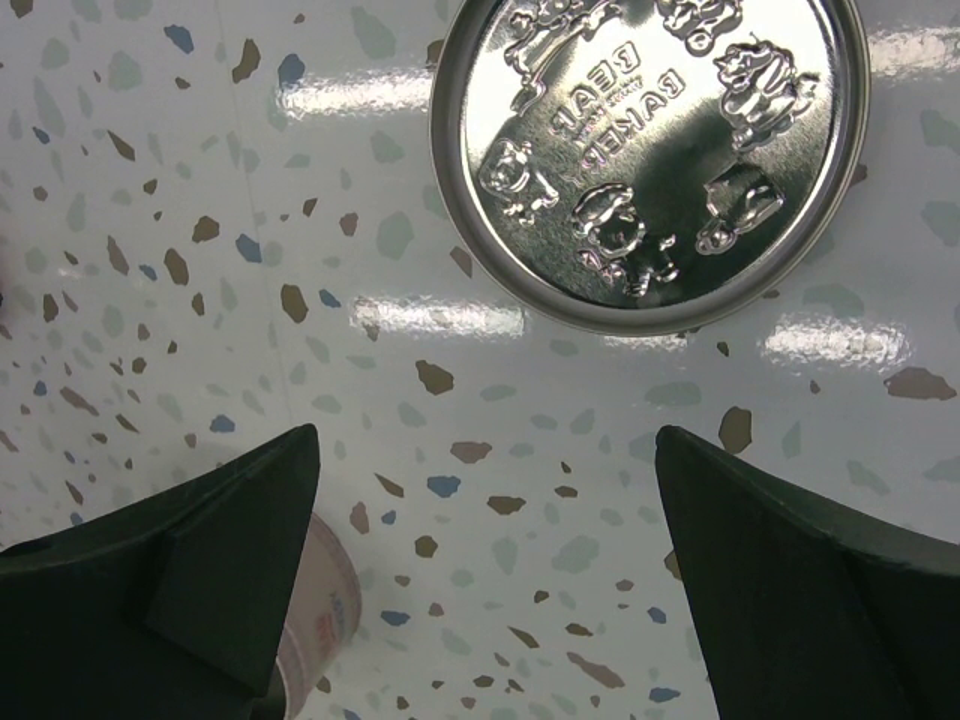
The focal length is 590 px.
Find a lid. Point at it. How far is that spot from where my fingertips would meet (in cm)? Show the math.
Where the fingertips would meet: pixel (486, 440), depth ≈ 14.9 cm
Lid: pixel (647, 158), depth ≈ 20.2 cm
Ahead = object depth - fingertip depth = 20.2 - 14.9 = 5.3 cm
Right of the fingertips ≈ 5.5 cm
Down from the fingertips ≈ -9.0 cm
Straight-line distance = sqrt(ahead^2 + right^2 + down^2) = sqrt(5.3^2 + 5.5^2 + (-9.0)^2) = 11.8 cm
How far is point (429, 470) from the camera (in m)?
0.287
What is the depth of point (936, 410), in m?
0.201
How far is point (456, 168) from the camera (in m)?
0.222
